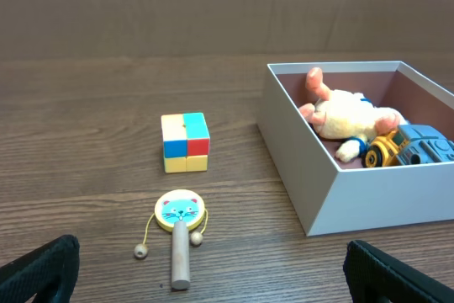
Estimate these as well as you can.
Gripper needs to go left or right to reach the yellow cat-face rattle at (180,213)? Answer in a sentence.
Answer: For the yellow cat-face rattle at (180,213), it's left.
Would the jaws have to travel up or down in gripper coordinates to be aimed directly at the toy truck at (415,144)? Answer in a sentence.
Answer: For pointing at the toy truck at (415,144), the required vertical shift in the gripper's own frame is down.
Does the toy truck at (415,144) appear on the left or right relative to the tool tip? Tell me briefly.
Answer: Confirmed: right.
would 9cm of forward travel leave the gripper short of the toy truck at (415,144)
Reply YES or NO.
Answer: YES
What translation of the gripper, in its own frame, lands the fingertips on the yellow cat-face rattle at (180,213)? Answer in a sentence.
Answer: It's 3.1cm to the left, 9.8cm down and 14.2cm forward.
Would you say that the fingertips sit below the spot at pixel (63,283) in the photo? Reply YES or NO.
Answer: NO.
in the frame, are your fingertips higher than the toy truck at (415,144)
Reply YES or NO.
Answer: NO.
